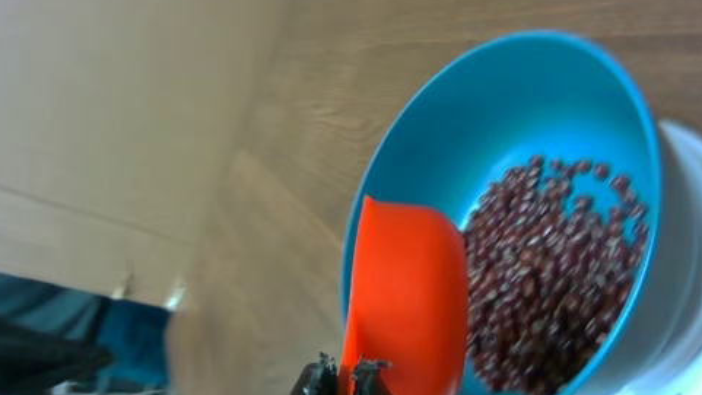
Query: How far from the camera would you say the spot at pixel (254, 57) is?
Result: Roughly 36.4in.
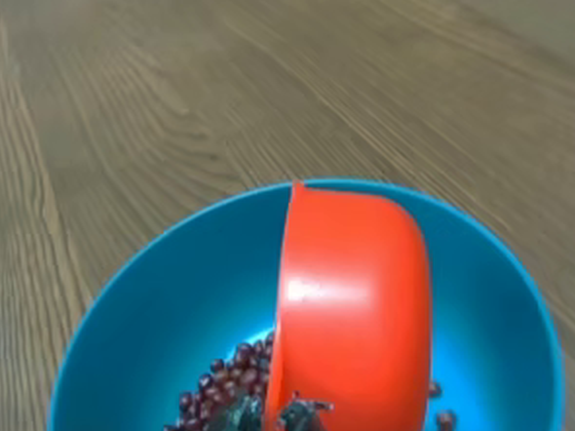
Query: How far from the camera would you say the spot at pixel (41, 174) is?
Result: Roughly 19.5in.
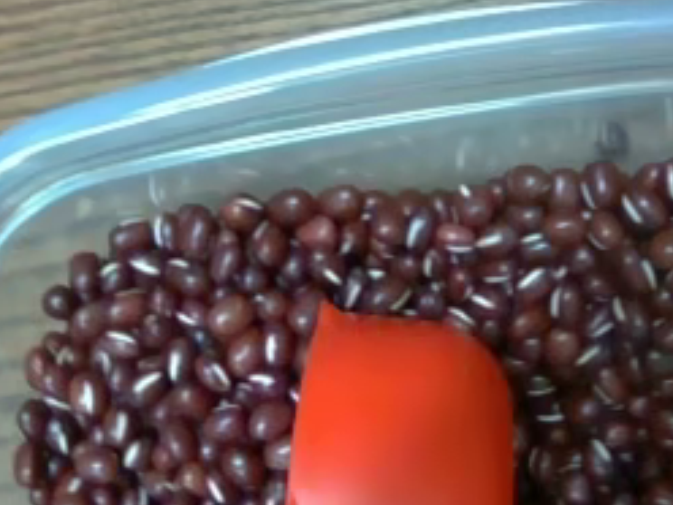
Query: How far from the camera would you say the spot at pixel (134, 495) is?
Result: Roughly 5.6in.
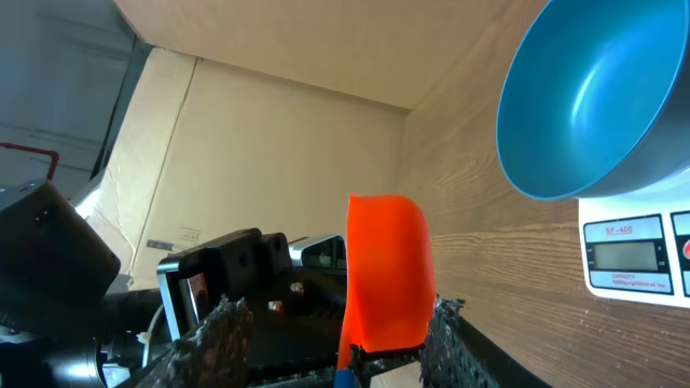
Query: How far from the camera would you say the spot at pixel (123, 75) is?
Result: Roughly 94.1in.
